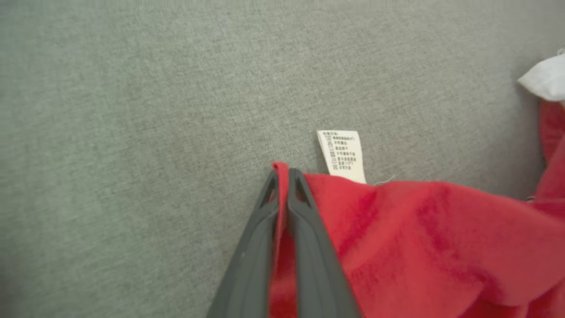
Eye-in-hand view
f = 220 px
Give me the range from the camera to the white care label at [342, 154].
a: 110 millimetres
b: 39 millimetres
c: 65 millimetres
d: 23 millimetres
a
Tell me the distance from the camera to the spot at pixel [97, 95].
a: 183 millimetres
b: 101 millimetres
b
distance from camera to the spot at pixel [180, 136]?
a: 430 millimetres
b: 208 millimetres
c: 100 millimetres
d: 48 millimetres
c
Find the distance between the spot at pixel [139, 288] and the camera.
a: 126 millimetres
b: 83 millimetres
b
